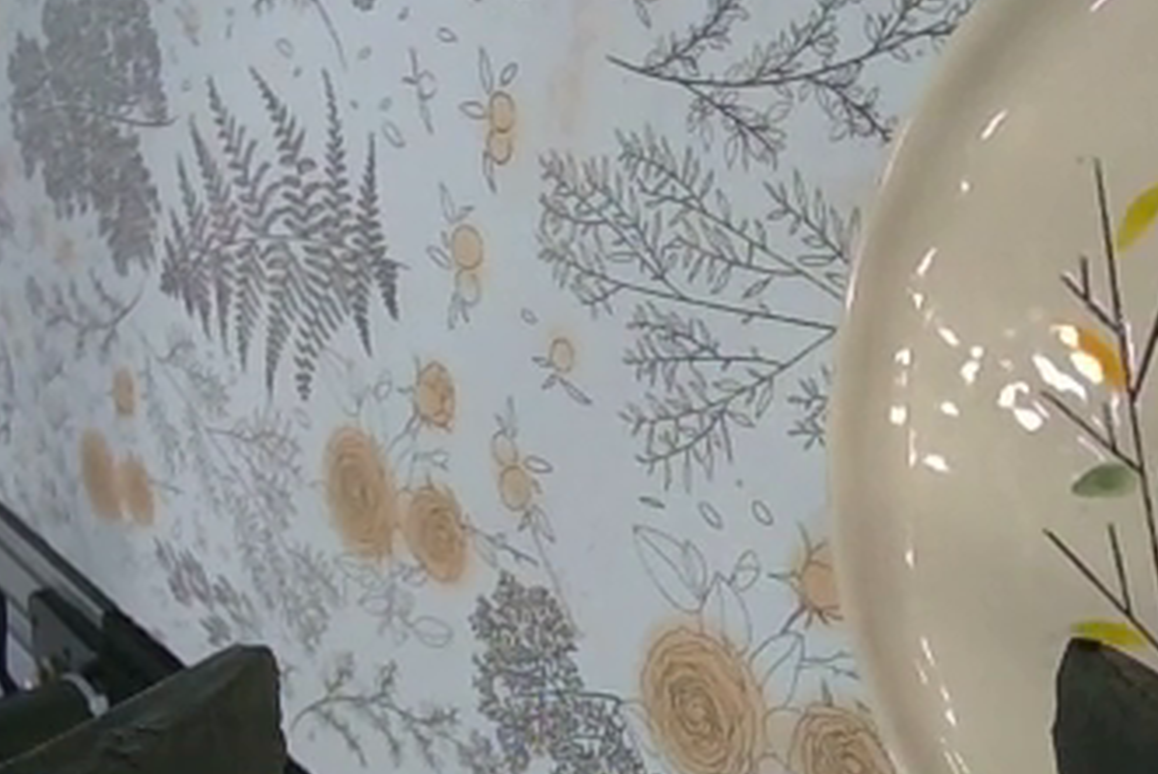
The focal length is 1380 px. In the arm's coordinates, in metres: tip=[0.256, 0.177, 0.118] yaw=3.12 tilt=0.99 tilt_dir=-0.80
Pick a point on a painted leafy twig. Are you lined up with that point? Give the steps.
Painted leafy twig: pixel (1117, 341)
Going straight down, the gripper lands at: (1130, 520)
Gap right in the image ≈ -0.005 m
Gap up in the image ≈ 0.028 m
Image right, in the arm's axes = (cos(yaw), sin(yaw)) = (cos(3.12), sin(3.12)) = (-1.000, 0.022)
Image up, in the arm's axes = (-sin(yaw), cos(yaw)) = (-0.022, -1.000)
Move = gap right × image right + gap up × image up = -0.005 × (-1.000, 0.022) + 0.028 × (-0.022, -1.000) = (0.004, -0.028) m
Target = tip + move = (0.256, 0.177) + (0.004, -0.028) = (0.260, 0.149) m
Length of the move = √(0.004² + (-0.028)²) = 0.028 m
Lined up (within 0.02 m)? 0.028 ≥ 0.02, so no
